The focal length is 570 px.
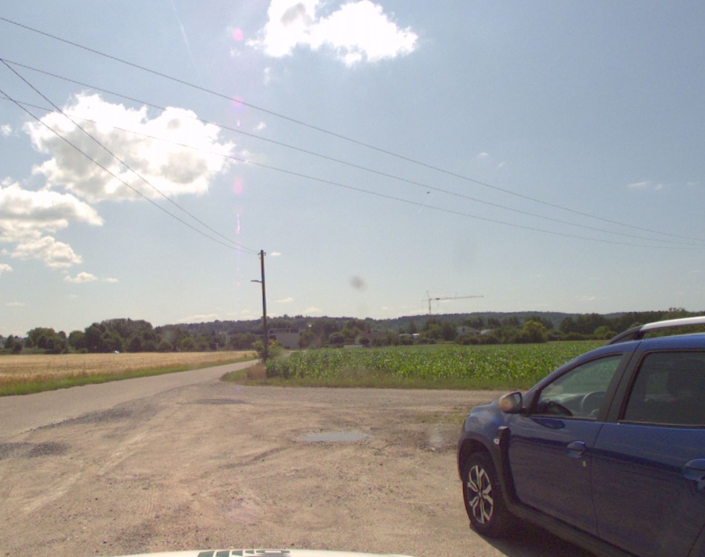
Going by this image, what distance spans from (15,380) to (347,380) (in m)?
12.5

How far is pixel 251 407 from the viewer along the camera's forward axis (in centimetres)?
1401

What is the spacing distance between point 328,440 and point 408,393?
8074 mm

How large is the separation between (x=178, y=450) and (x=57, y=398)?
9.95 metres

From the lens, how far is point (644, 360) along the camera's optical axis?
3616 millimetres

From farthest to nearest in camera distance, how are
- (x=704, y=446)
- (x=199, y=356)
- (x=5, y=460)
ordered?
1. (x=199, y=356)
2. (x=5, y=460)
3. (x=704, y=446)

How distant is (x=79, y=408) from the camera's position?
13545 mm

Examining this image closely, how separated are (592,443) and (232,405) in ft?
38.7

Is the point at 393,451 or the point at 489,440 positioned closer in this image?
the point at 489,440

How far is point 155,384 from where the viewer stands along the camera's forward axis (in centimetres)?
2162

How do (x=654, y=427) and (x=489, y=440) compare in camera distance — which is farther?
(x=489, y=440)

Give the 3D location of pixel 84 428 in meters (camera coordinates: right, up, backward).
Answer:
(-5.03, -2.76, -9.77)

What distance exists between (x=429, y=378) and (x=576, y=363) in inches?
641

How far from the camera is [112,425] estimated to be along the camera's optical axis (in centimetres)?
1033

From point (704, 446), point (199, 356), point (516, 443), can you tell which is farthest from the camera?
point (199, 356)

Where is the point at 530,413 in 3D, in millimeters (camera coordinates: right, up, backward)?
(1255, -996, -4500)

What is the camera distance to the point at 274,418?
11.8 m

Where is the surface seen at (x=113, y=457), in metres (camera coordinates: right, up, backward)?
(-3.44, -2.54, -7.54)

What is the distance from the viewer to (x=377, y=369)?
24.7m

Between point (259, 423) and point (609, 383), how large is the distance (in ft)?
27.6

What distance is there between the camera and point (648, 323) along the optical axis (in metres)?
3.75

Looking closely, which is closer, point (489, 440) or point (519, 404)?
point (519, 404)

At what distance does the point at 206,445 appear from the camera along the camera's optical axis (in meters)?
8.60
